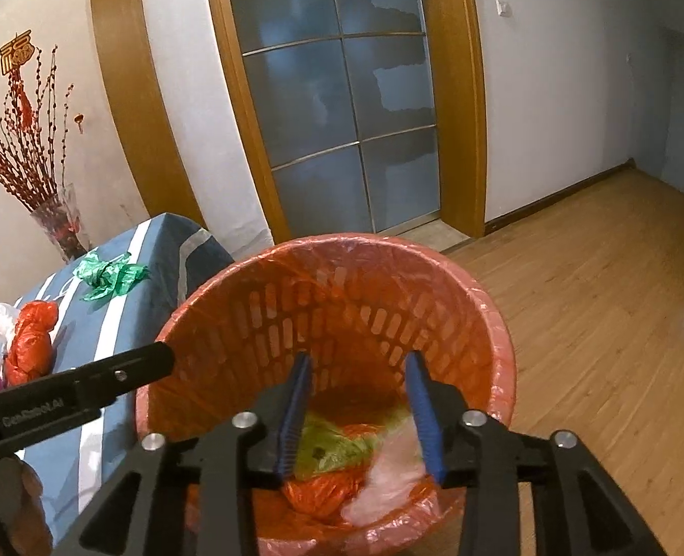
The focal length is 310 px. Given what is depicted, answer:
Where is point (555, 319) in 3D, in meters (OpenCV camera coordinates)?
(0.845, 0.162, 1.024)

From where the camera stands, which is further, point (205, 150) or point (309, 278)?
point (205, 150)

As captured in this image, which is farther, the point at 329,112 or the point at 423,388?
the point at 329,112

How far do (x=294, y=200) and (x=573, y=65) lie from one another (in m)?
1.93

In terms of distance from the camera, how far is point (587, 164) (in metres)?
1.73

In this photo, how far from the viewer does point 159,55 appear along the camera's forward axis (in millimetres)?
608

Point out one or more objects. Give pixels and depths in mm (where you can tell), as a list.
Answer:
- red bag (30, 344)
- red slatted waste basket (493, 359): 165 mm
- crumpled green bag (111, 275): 309 mm
- pale pink-white bag (391, 481): 279 mm
- glass sliding door (340, 94)
- yellow-green bag (330, 448): 322 mm

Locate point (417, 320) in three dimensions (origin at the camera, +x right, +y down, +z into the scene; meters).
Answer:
(0.074, 0.041, 0.297)

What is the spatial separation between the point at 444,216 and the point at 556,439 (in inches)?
69.07

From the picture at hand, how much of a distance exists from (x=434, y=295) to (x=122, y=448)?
0.887ft

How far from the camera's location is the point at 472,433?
0.07 m

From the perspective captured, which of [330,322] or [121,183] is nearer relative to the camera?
[330,322]

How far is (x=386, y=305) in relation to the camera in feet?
1.05

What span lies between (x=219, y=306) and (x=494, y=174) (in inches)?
59.84

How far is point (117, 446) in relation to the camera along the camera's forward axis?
0.14m

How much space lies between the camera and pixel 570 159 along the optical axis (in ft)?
5.28

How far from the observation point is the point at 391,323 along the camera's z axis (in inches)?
13.00

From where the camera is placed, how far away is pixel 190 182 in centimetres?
85.8
